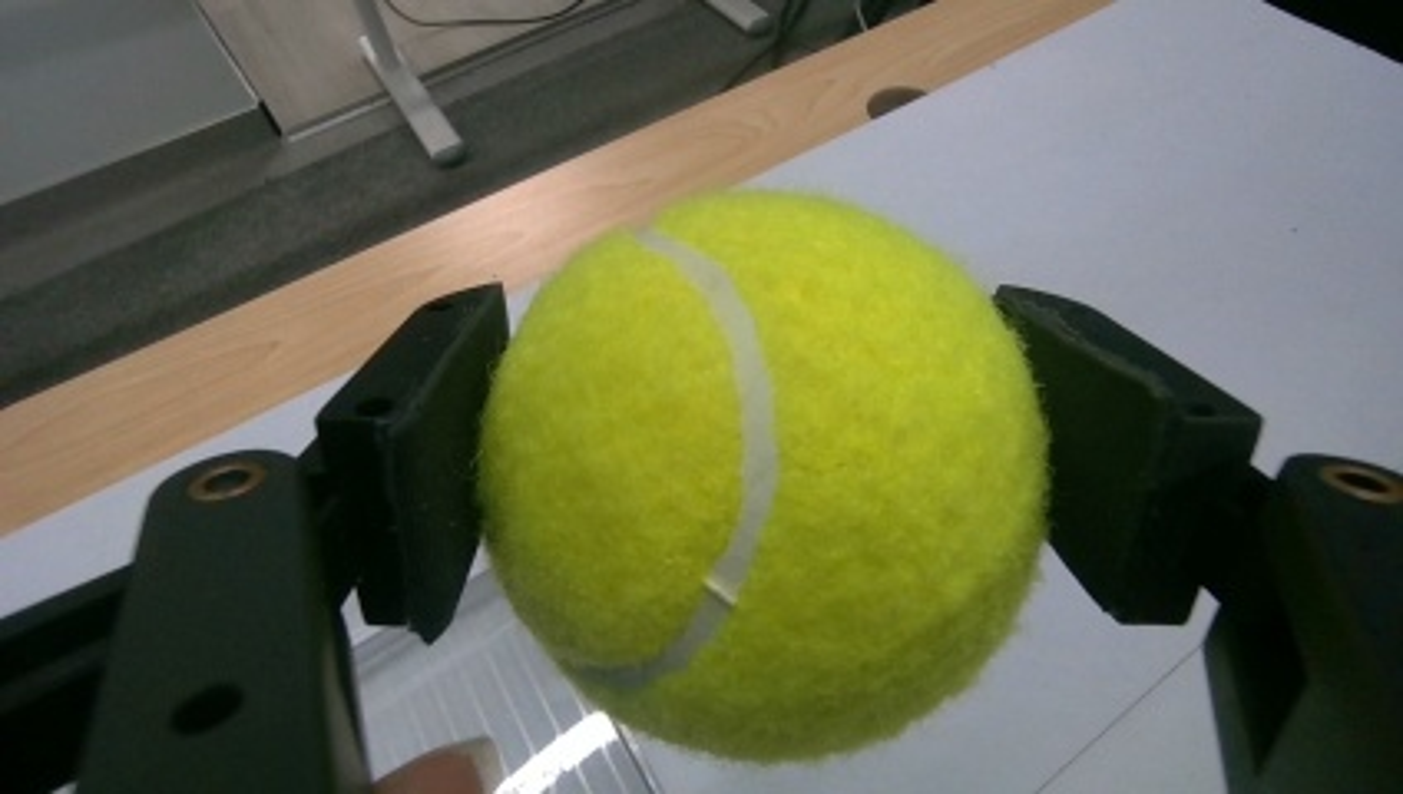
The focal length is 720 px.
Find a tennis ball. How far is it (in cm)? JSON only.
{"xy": [762, 461], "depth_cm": 7.3}
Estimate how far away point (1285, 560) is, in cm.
6.6
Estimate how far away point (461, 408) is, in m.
0.09
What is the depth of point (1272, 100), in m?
0.43
